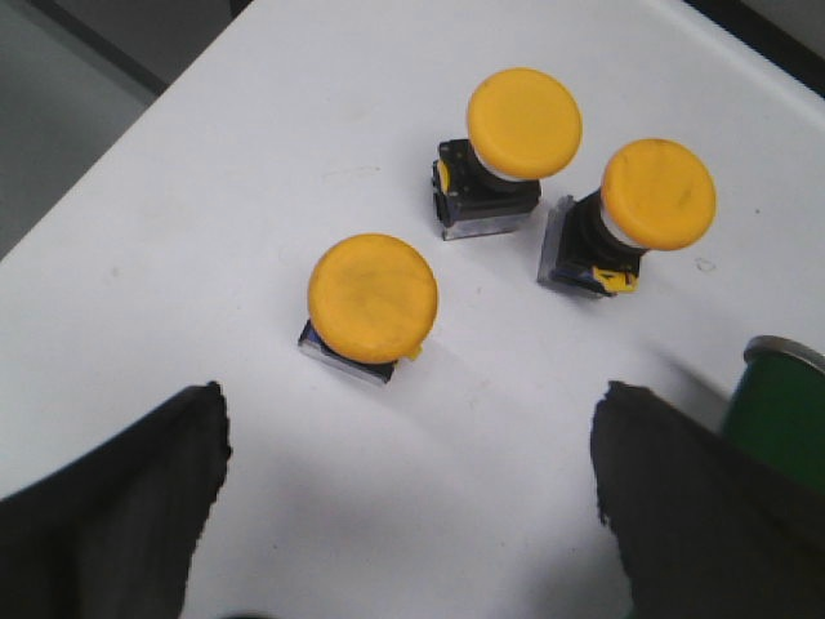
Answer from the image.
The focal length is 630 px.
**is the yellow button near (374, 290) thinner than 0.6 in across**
no

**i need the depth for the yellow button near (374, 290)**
About 0.183 m.

